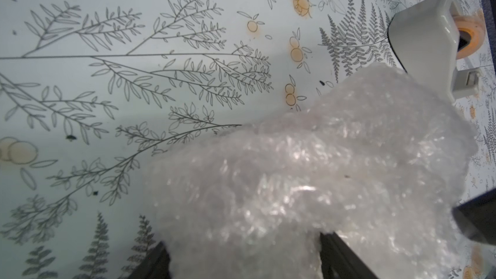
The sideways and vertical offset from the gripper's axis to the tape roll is 224 mm to the right and 83 mm up.
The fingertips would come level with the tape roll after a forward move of 157 mm.
